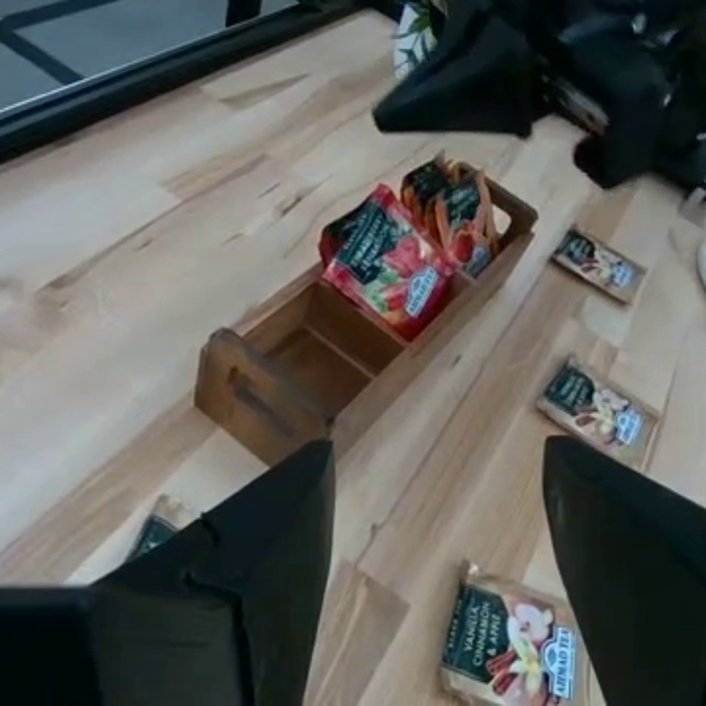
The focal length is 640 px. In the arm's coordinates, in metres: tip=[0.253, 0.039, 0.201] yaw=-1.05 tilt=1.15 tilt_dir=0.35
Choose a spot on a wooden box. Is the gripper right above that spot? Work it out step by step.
Wooden box: at (269, 367)
Going straight down, the gripper lands: below the image
Error right in the image ~ -0.020 m
Error up in the image ~ 0.135 m
Image right, in the arm's axes = (cos(yaw), sin(yaw)) = (cos(-1.05), sin(-1.05)) = (0.498, -0.867)
Image up, in the arm's axes = (-sin(yaw), cos(yaw)) = (0.867, 0.498)
Move = error right * image right + error up * image up = -0.020 * (0.498, -0.867) + 0.135 * (0.867, 0.498) = (0.107, 0.085) m
Goal = tip + move = (0.253, 0.039) + (0.107, 0.085) = (0.360, 0.124) m
Distance to move = sqrt(0.107**2 + 0.085**2) = 0.137 m
Lined up (within 0.02 m)? 0.137 >= 0.02, so no
